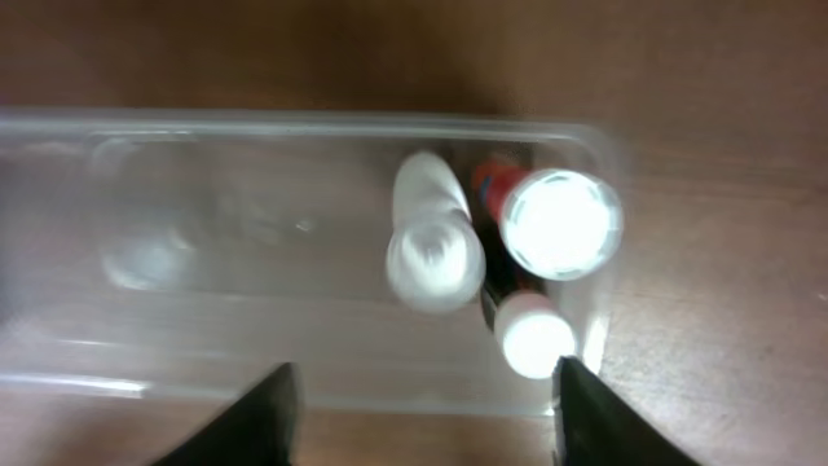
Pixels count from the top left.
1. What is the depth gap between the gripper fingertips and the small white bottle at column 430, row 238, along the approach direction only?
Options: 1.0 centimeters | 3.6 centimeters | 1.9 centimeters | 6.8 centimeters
6.8 centimeters
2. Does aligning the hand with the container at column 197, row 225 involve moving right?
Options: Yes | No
No
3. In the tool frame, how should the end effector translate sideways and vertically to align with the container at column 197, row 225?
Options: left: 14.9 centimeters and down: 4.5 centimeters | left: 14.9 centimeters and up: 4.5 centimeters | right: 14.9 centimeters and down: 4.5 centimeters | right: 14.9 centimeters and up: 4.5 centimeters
left: 14.9 centimeters and down: 4.5 centimeters
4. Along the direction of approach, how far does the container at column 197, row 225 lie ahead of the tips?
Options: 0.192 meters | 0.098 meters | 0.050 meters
0.192 meters
